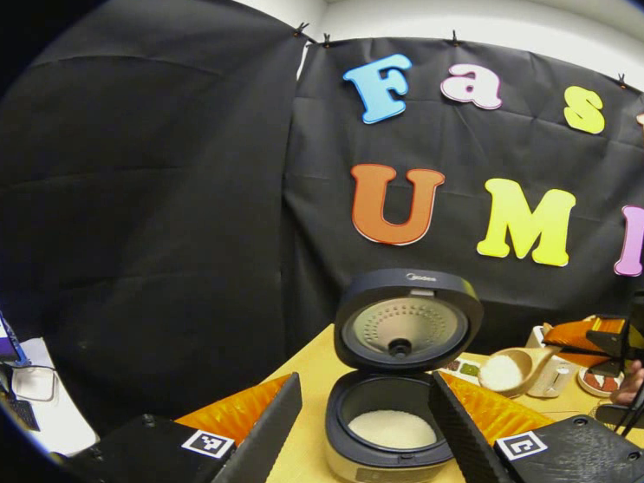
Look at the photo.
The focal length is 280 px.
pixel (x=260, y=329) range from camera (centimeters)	98.5
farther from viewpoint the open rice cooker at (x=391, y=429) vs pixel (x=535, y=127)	pixel (x=535, y=127)
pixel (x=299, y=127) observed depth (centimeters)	97.0
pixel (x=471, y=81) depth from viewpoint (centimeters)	74.2
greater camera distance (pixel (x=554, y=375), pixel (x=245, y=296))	pixel (x=245, y=296)
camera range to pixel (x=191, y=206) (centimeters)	75.4
